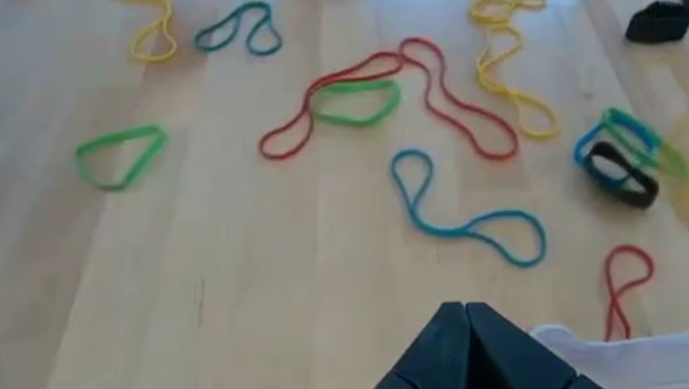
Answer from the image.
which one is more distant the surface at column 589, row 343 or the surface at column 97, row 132 surface at column 97, row 132
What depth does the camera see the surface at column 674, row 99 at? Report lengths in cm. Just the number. 39.9
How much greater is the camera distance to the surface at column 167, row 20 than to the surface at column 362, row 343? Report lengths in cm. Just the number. 20.4
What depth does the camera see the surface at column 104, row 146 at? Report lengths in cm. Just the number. 40.4
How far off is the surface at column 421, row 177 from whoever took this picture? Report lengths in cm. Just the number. 36.5
